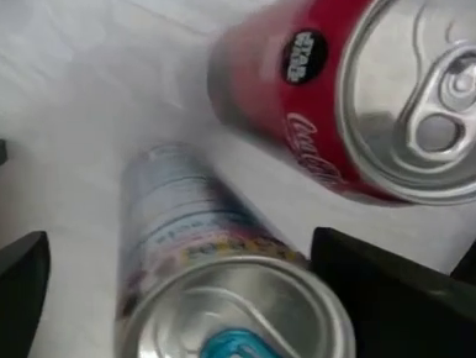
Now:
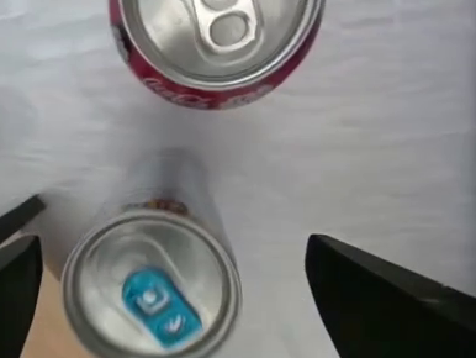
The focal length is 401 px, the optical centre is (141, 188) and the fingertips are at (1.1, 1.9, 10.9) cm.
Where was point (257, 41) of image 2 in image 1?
[447, 163]
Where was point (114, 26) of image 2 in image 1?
[306, 33]
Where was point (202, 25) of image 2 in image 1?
[418, 112]
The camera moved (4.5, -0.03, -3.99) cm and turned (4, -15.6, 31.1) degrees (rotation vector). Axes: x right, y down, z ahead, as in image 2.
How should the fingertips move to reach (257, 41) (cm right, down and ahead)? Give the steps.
Same point in image 1: (447, 163)
Lens distortion: small
With the camera's turn undone = (447, 163) rotated by (-4, 15.6, -31.1) degrees = (583, -43)
Shift in x = 583 - 257 = 326 px
Pixels from centre = 583 - 141 = 442 px
Depth = (focal length * move right - pixels from centre * move ahead) / shift = (401 * 4.5 - 442 * (-3.99)) / 326 = (1804.5 - (-1763.58)) / 326 = 3568.08 / 326 = 10.9 cm
Right of the camera = (x - centre x) * depth / focal length = (257 - 141) * 10.9 / 401 = 3.2 cm
Down from the camera = (y - centre y) * depth / focal length = (41 - 188) * 10.9 / 401 = -4.0 cm
From the fingertips = (right, down, depth) - fingertips = (3.2, -4.0, 10.9) - (1.1, 1.9, 10.9) = (2.1, -5.9, 0.0) cm
Between the fingers? no
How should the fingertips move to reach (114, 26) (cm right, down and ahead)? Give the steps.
Same point in image 1: (306, 33)
Lens distortion: small
With the camera's turn undone = (306, 33) rotated by (-4, 15.6, -31.1) degrees = (324, -52)
Shift in x = 324 - 114 = 210 px
Pixels from centre = 324 - 141 = 183 px
Depth = (focal length * move right - pixels from centre * move ahead) / shift = (401 * 4.5 - 183 * (-3.99)) / 210 = (1804.5 - (-730.17)) / 210 = 2534.67 / 210 = 12.1 cm
Right of the camera = (x - centre x) * depth / focal length = (114 - 141) * 12.1 / 401 = -0.8 cm
Down from the camera = (y - centre y) * depth / focal length = (26 - 188) * 12.1 / 401 = -4.9 cm
From the fingertips = (right, down, depth) - fingertips = (-0.8, -4.9, 12.1) - (1.1, 1.9, 10.9) = (-1.9, -6.8, 1.2) cm
Between the fingers? no
